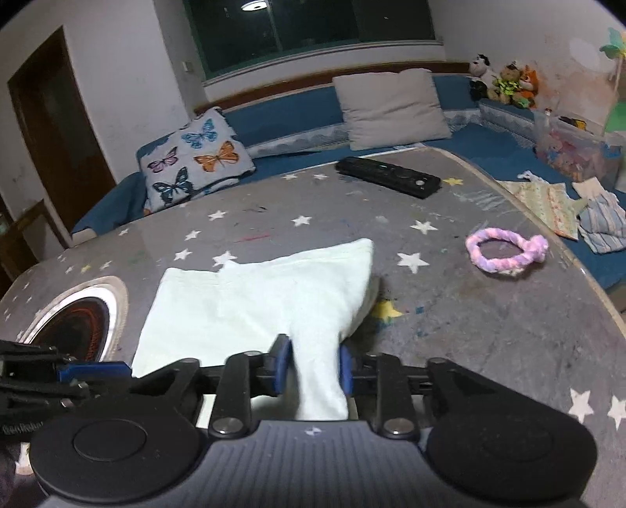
Taking 0.26 meters as the threshold, is the black remote beyond it from the camera? Yes or no? -> Yes
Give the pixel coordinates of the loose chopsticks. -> This photo doesn't show any loose chopsticks.
how far away is the spot at pixel [98, 254] from the camera in this shot
[meters] -> 0.44 meters
